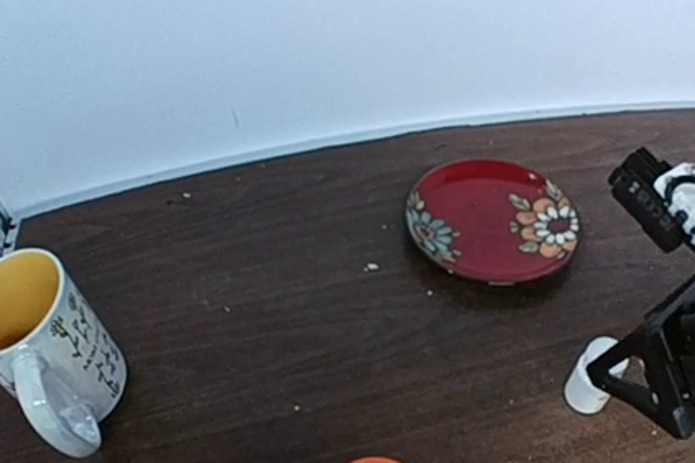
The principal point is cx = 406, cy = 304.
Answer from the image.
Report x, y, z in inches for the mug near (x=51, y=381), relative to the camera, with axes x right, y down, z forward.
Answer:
(-8.9, 1.9, 11.8)
